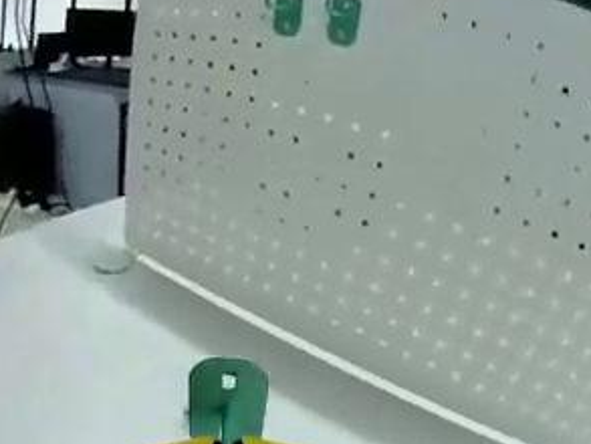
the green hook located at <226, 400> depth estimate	127 mm
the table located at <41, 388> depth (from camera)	297 mm
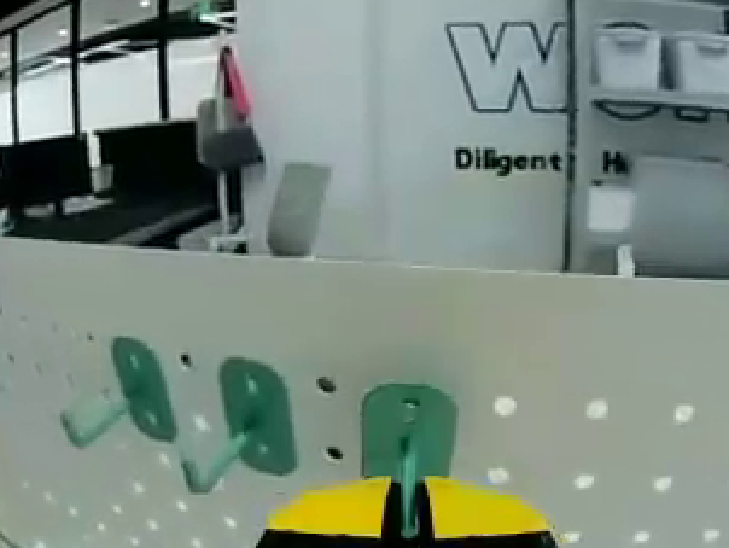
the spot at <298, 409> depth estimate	154 mm
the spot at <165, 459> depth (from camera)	189 mm
